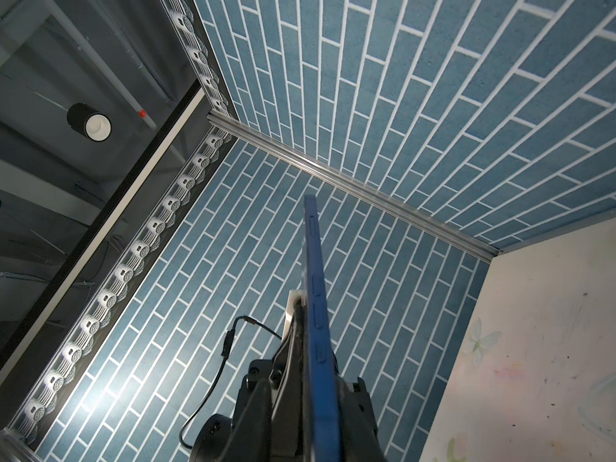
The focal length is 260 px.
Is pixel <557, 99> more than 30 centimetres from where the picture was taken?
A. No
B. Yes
B. Yes
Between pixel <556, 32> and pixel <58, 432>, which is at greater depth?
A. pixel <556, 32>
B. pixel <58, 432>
B. pixel <58, 432>
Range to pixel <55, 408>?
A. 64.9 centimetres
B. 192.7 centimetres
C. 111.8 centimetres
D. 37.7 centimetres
A. 64.9 centimetres
